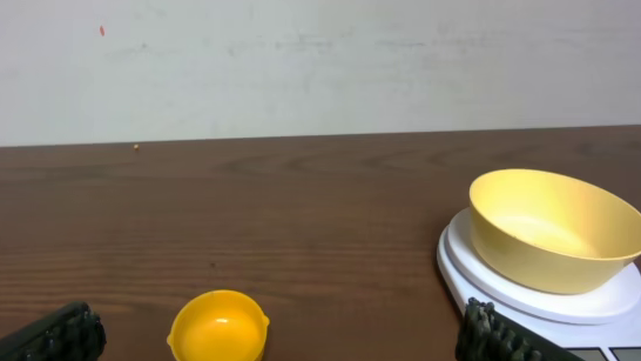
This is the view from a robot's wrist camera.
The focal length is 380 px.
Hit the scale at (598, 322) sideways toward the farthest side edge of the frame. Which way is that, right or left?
left
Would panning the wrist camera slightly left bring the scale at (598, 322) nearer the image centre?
no
